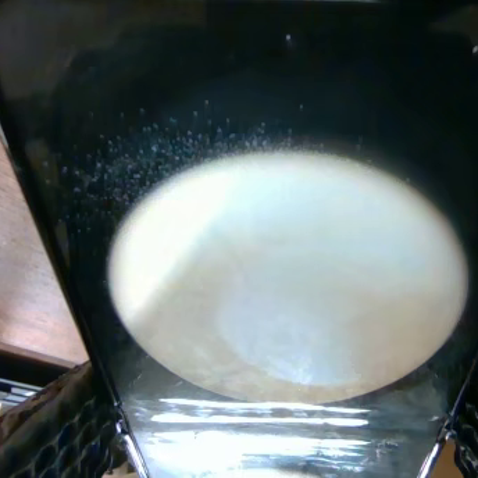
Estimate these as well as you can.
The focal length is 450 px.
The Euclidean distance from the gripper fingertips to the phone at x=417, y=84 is 6.7cm.
